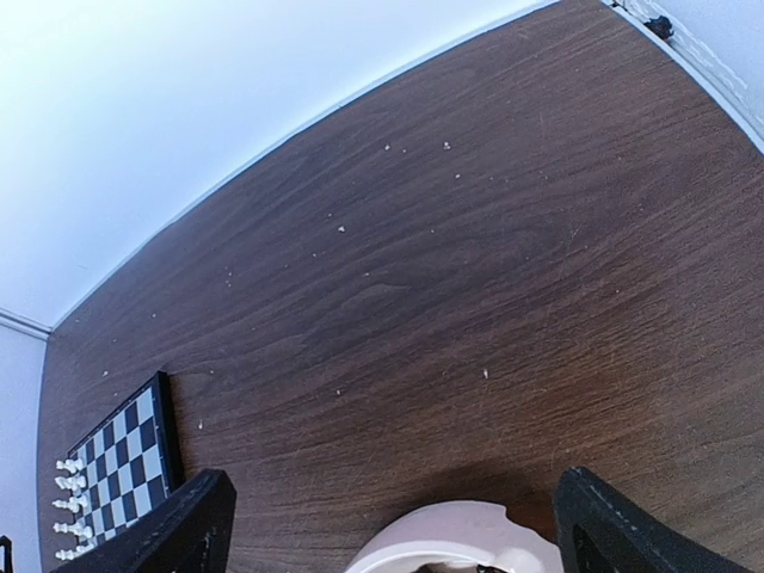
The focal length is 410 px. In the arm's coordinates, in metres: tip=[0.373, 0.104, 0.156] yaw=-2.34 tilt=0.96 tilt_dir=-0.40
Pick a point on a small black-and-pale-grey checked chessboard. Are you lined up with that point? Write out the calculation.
Small black-and-pale-grey checked chessboard: pixel (131, 454)
Spot straight below the gripper: (512, 476)
Error right in the picture: about -0.380 m
Error up in the picture: about 0.002 m
Picture right, in the arm's axes = (cos(yaw), sin(yaw)) = (cos(-2.34), sin(-2.34)) = (-0.696, -0.718)
Picture up, in the arm's axes = (-sin(yaw), cos(yaw)) = (0.718, -0.696)
Move = error right * picture right + error up * picture up = -0.380 * (-0.696, -0.718) + 0.002 * (0.718, -0.696) = (0.266, 0.271) m
New position = tip + move = (0.373, 0.104) + (0.266, 0.271) = (0.639, 0.375) m
Length of the move = sqrt(0.266^2 + 0.271^2) = 0.380 m
Lined up (within 0.02 m)? 0.380 >= 0.02, so no
